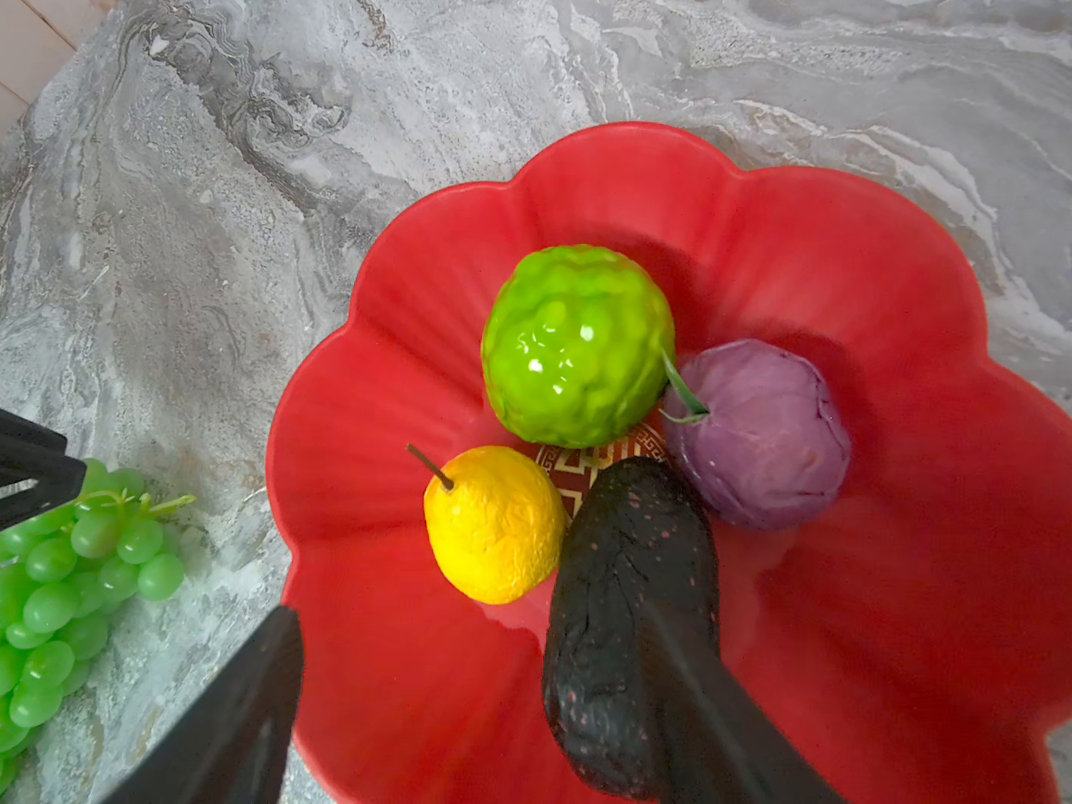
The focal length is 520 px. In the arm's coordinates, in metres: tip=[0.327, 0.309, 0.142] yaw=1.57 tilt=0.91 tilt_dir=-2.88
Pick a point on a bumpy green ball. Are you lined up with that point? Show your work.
Bumpy green ball: at (576, 345)
Spot straight below the gripper: (539, 605)
Offset right in the image ≈ 0.021 m
Offset up in the image ≈ 0.071 m
Image right, in the arm's axes = (cos(yaw), sin(yaw)) = (cos(1.57), sin(1.57)) = (0.001, 1.000)
Image up, in the arm's axes = (-sin(yaw), cos(yaw)) = (-1.000, 0.001)
Move = offset right × image right + offset up × image up = 0.021 × (0.001, 1.000) + 0.071 × (-1.000, 0.001) = (-0.071, 0.021) m
Goal = tip + move = (0.327, 0.309) + (-0.071, 0.021) = (0.256, 0.330) m
Distance to move = √((-0.071)² + 0.021²) = 0.074 m
Lined up (within 0.02 m)? 0.074 ≥ 0.02, so no
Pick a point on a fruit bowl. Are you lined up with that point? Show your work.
Fruit bowl: at (880, 245)
Spot straight below the gripper: (539, 605)
Offset right in the image ≈ 0.120 m
Offset up in the image ≈ 0.101 m
Image right, in the arm's axes = (cos(yaw), sin(yaw)) = (cos(1.57), sin(1.57)) = (0.001, 1.000)
Image up, in the arm's axes = (-sin(yaw), cos(yaw)) = (-1.000, 0.001)
Move = offset right × image right + offset up × image up = 0.120 × (0.001, 1.000) + 0.101 × (-1.000, 0.001) = (-0.101, 0.120) m
Goal = tip + move = (0.327, 0.309) + (-0.101, 0.120) = (0.226, 0.429) m
Distance to move = √((-0.101)² + 0.120²) = 0.157 m
Lined up (within 0.02 m)? 0.157 ≥ 0.02, so no
